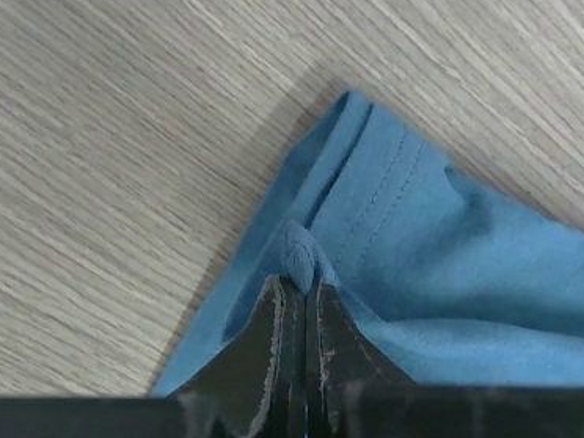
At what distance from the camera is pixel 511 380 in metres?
0.222

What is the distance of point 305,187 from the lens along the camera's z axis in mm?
188

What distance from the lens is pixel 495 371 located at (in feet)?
0.715

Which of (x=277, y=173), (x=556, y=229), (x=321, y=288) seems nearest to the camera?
(x=321, y=288)

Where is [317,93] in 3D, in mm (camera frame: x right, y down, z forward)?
(8, -37, 184)

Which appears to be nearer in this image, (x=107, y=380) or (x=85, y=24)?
(x=85, y=24)

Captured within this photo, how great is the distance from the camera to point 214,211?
0.186m

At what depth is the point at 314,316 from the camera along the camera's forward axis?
117mm

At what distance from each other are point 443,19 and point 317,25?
0.040 metres

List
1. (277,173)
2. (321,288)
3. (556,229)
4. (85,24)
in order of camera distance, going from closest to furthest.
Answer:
1. (321,288)
2. (85,24)
3. (277,173)
4. (556,229)

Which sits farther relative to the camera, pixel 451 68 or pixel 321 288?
pixel 451 68

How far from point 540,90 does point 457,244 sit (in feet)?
0.190

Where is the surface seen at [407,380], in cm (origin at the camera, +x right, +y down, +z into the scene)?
(1.6, 2.3, 8.6)

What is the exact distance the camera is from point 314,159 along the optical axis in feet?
0.614

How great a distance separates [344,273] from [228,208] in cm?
4.4

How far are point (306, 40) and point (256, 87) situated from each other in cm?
2.0

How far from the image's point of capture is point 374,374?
8.8 centimetres

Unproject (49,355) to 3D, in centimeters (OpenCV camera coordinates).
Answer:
(-7.2, 4.1, 18.6)

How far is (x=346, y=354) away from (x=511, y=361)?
0.469ft

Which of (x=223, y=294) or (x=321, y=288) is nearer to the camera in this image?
(x=321, y=288)

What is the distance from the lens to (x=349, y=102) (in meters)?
0.184

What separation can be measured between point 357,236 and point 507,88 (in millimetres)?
69

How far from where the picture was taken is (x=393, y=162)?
0.628ft
